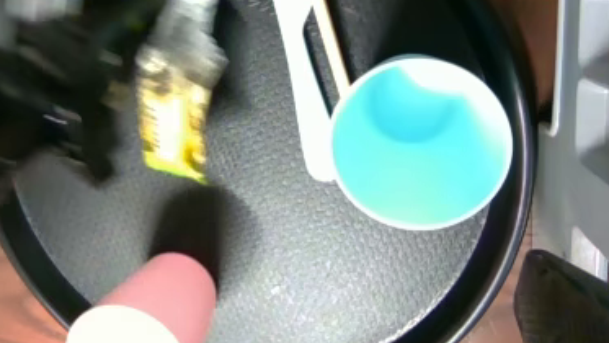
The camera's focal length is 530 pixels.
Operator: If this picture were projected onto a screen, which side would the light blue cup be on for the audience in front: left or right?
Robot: right
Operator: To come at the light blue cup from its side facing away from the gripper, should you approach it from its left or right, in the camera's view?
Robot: right
